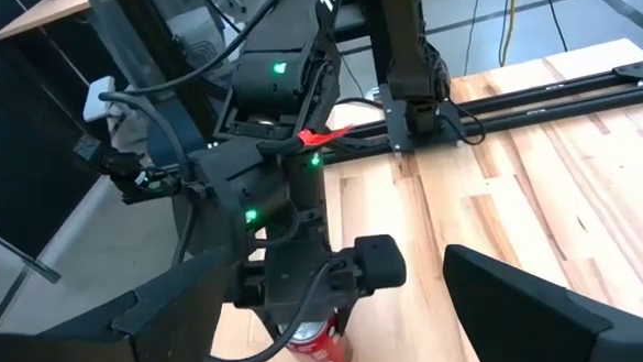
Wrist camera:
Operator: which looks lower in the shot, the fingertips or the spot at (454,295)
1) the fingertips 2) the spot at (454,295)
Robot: 2
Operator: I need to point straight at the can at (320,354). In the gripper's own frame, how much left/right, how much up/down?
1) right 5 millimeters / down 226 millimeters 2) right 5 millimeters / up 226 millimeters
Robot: 1
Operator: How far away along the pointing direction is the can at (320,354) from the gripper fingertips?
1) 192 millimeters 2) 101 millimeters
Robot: 1
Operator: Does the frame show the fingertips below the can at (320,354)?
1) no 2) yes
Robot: 1
